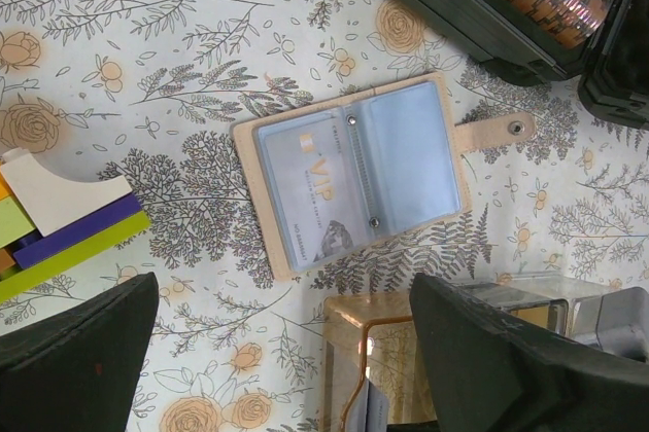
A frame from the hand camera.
With the camera turned upside down around its lens axis, which side of the beige wallet would the grey VIP card at pixel (317,189) be on, left or right? Return JSON.
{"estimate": "right"}
Which side of the beige wallet, left or right as the camera sees it, would you poke so that it slides closer to the grey VIP card at pixel (317,189)? Return JSON.
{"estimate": "right"}
